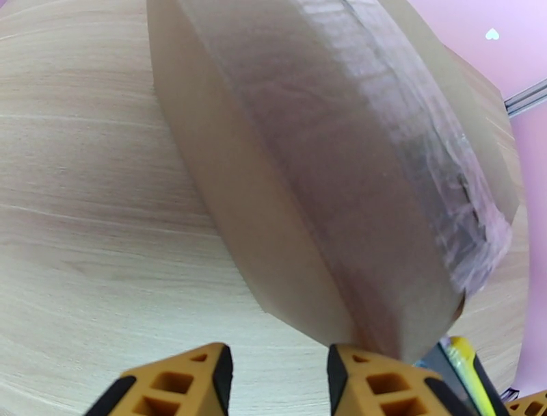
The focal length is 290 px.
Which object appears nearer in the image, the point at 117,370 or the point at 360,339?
the point at 360,339

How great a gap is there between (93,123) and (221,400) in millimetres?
244

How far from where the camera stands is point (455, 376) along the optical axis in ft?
0.261

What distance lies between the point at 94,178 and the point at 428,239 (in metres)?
0.238

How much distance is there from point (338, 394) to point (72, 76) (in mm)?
325

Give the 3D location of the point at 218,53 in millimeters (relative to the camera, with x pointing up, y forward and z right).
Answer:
(42, 66, -16)

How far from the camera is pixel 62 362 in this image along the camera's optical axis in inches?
6.37

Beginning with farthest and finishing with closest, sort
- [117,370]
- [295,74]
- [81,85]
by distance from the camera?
[81,85]
[117,370]
[295,74]

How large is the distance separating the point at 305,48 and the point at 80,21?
0.336 metres

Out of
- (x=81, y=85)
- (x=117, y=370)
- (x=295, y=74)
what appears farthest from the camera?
(x=81, y=85)

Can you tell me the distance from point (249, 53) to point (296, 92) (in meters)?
0.017

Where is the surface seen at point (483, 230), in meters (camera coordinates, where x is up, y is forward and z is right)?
(-0.007, 0.087, 0.078)

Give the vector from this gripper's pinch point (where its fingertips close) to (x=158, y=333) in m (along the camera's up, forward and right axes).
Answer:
(-0.048, 0.109, -0.097)

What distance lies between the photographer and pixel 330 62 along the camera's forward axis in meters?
0.074

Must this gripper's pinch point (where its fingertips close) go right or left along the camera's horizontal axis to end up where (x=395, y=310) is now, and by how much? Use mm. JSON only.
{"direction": "right", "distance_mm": 31}

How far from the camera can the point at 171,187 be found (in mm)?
224

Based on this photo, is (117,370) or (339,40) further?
(117,370)

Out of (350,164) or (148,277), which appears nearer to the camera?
(350,164)

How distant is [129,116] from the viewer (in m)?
0.221

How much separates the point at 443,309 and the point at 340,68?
82mm

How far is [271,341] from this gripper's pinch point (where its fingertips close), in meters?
0.150

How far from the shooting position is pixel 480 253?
0.085 metres

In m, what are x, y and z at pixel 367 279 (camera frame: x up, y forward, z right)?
(-0.018, 0.072, 0.024)

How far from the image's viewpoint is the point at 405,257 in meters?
0.075

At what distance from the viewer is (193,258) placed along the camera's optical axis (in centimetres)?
22.0

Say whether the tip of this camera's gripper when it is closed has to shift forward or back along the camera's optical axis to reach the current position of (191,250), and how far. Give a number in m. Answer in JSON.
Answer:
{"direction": "forward", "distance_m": 0.130}

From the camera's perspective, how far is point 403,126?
0.078 metres
